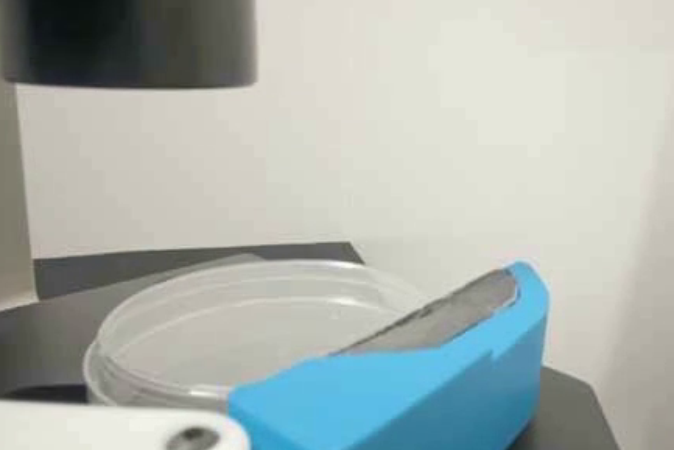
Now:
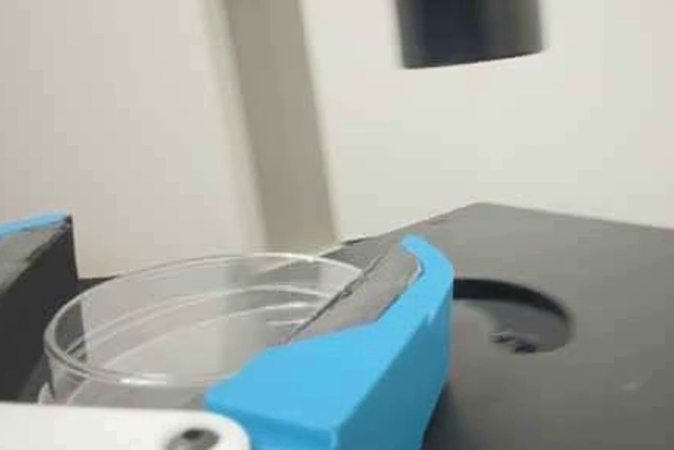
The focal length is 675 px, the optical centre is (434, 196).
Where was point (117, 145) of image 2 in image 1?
out of view
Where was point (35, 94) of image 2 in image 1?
out of view
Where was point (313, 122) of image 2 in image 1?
[0, 194]
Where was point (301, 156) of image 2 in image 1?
out of view
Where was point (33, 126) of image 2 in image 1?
out of view
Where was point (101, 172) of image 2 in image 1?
out of view
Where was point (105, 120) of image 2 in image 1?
out of view
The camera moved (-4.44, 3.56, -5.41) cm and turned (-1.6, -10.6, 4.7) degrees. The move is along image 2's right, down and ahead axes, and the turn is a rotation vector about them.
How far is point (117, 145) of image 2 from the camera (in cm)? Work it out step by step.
Same point in image 1: out of view, so can't triangulate
Estimated depth ≈ 86.5 cm
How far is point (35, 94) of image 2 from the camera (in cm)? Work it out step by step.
Same point in image 1: out of view, so can't triangulate
Estimated depth ≈ 83.3 cm
